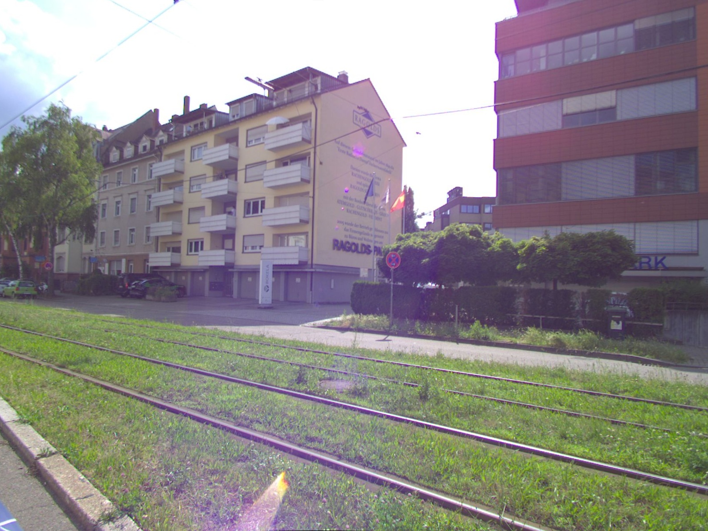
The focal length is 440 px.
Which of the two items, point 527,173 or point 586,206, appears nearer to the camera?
point 586,206

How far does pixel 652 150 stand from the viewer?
2853 centimetres

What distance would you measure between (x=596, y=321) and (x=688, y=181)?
17.9m

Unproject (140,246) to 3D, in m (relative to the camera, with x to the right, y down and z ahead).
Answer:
(-21.89, -1.89, 43.80)

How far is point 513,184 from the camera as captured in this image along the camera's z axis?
32.3m

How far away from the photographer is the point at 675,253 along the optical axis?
2792cm

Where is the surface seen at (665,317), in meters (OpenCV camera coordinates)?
(9.93, 1.60, 14.94)

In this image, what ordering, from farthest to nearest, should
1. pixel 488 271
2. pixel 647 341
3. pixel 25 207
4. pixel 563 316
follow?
pixel 25 207, pixel 488 271, pixel 563 316, pixel 647 341

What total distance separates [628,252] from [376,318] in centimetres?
905

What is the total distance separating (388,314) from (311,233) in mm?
12288

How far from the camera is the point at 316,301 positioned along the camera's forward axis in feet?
101

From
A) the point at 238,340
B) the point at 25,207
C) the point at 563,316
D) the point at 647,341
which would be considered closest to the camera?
the point at 238,340

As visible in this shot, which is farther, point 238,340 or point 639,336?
point 639,336

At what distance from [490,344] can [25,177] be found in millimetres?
38042

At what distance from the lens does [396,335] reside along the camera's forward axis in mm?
15499

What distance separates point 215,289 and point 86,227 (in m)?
12.1

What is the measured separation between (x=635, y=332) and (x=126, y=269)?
44841 mm

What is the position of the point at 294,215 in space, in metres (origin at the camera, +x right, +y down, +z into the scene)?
(-4.16, -3.38, 30.50)

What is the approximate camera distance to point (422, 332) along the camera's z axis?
50.5 feet

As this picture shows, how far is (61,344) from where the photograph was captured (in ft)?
30.1

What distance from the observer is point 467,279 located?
18.8 metres

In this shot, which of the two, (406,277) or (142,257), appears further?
(142,257)

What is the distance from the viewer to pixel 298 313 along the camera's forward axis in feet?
79.2
